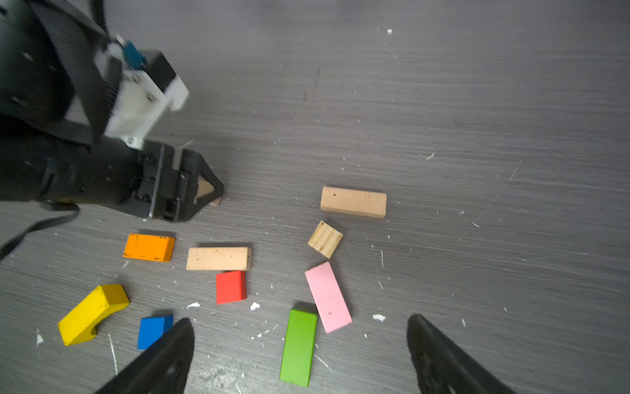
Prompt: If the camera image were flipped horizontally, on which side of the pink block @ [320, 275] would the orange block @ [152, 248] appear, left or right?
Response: right

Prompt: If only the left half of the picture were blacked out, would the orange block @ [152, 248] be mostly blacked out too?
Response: yes

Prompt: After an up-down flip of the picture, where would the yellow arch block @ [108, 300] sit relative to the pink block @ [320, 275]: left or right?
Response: left

